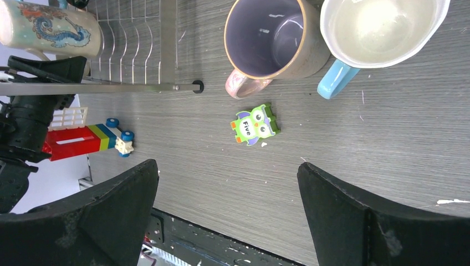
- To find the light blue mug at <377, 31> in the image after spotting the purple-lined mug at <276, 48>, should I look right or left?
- Right
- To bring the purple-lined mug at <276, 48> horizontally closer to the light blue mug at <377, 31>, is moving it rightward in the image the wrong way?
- No
